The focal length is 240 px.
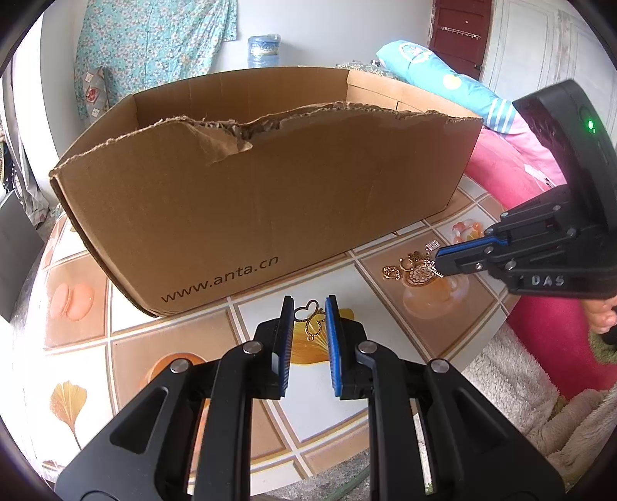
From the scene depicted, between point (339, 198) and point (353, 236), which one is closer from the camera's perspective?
point (339, 198)

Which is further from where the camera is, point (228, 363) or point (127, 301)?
point (127, 301)

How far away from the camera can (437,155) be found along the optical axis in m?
0.152

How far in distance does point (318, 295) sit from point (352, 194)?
0.069 meters

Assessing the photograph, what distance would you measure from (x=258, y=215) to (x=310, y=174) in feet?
0.105

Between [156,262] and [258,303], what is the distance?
0.070 m

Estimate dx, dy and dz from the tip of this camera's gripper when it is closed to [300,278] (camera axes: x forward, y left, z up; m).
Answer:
(0.032, 0.006, 0.011)

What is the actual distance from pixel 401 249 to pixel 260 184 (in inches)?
5.41

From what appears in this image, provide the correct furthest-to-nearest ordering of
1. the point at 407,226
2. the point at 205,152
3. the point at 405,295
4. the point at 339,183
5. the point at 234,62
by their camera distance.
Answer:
the point at 234,62
the point at 407,226
the point at 405,295
the point at 339,183
the point at 205,152

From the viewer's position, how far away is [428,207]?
206 mm

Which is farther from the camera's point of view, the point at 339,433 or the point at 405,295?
the point at 405,295

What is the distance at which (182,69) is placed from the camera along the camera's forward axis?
4.166ft

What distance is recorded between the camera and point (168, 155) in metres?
0.068

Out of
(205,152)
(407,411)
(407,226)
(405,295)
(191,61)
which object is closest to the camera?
(407,411)

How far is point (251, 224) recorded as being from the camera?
0.114 m

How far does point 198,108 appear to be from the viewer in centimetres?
22.7

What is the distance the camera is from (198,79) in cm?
20.2

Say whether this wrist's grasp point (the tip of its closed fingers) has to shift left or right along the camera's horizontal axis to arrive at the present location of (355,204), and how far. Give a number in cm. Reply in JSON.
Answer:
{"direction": "right", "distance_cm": 2.9}

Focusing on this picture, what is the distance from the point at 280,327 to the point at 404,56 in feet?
2.880

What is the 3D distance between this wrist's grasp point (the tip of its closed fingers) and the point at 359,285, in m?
0.048

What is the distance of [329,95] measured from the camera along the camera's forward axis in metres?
0.297

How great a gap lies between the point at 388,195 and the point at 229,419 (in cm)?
15.6

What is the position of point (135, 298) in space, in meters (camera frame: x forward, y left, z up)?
(0.105, 0.100, -0.031)

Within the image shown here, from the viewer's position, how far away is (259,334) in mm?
90

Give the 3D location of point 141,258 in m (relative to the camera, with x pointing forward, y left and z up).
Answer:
(0.091, 0.080, -0.006)

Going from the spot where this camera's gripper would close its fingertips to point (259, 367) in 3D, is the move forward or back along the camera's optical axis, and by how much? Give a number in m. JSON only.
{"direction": "back", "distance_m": 0.057}

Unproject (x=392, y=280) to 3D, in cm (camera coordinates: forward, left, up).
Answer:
(16.7, -6.1, -2.6)
